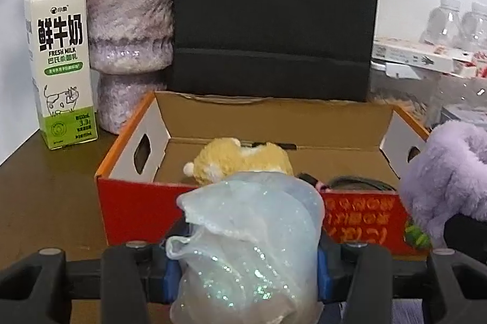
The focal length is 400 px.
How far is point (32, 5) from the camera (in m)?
0.415
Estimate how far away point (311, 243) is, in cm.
11.9
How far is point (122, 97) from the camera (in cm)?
52.6
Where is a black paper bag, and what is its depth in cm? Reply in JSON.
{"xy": [275, 3], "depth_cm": 48.3}
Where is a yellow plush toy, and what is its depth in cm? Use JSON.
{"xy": [240, 160], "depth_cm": 38.6}
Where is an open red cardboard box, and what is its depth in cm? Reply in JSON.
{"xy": [137, 201], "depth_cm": 30.4}
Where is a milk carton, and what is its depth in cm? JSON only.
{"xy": [59, 57], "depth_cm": 45.9}
